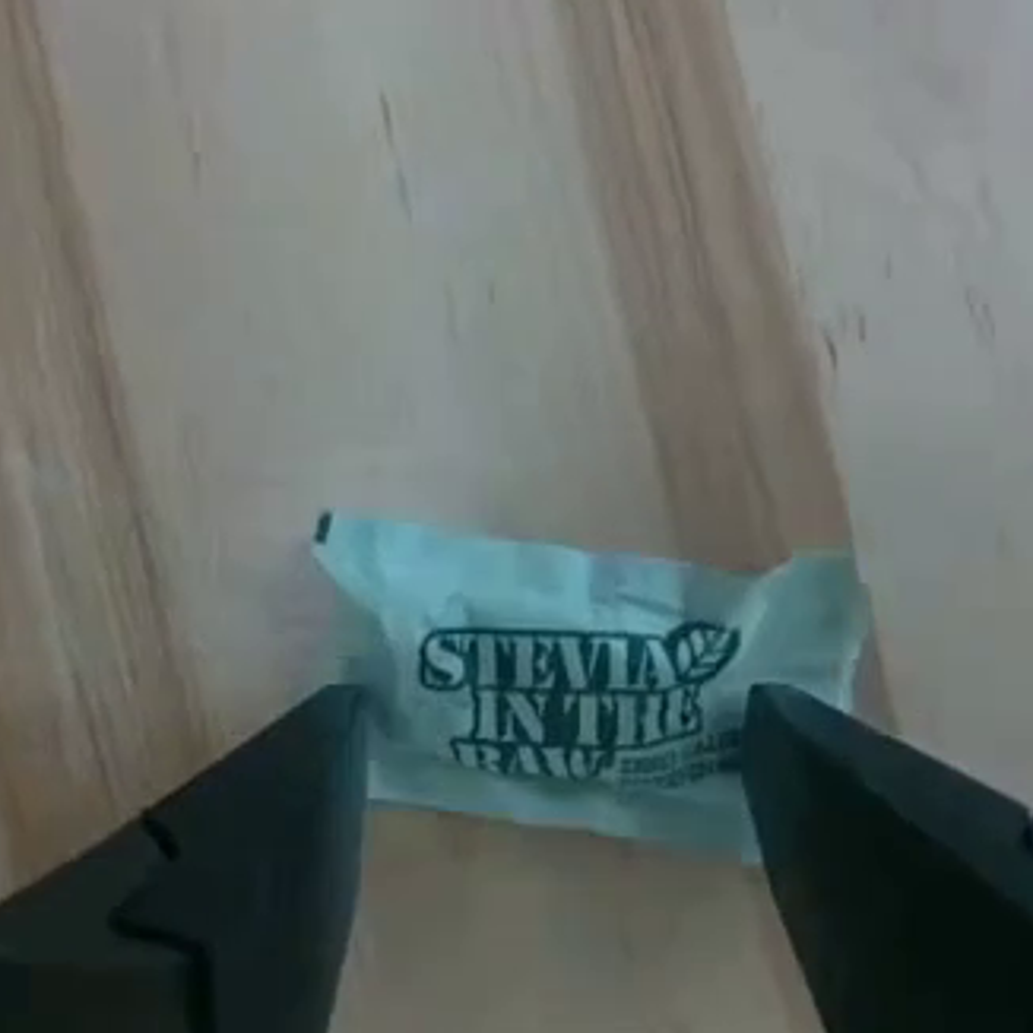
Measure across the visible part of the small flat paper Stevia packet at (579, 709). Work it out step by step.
True span ≈ 2.9 cm
Edge pixels: (570, 824), (592, 552)
Apparent span = √((592 − 570)² + (824 − 552)²) = 273 px
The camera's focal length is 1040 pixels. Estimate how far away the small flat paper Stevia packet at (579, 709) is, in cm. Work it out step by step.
Depth = focal length × true span ÷ apparent span = 1040 × 2.9 ÷ 273 = 11.0 cm
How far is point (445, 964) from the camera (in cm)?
10.9
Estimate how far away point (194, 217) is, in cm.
11.3
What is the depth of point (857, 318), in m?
0.11
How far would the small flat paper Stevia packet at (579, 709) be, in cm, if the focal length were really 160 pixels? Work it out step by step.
Depth = focal length × true span ÷ apparent span = 160 × 2.9 ÷ 273 = 1.7 cm
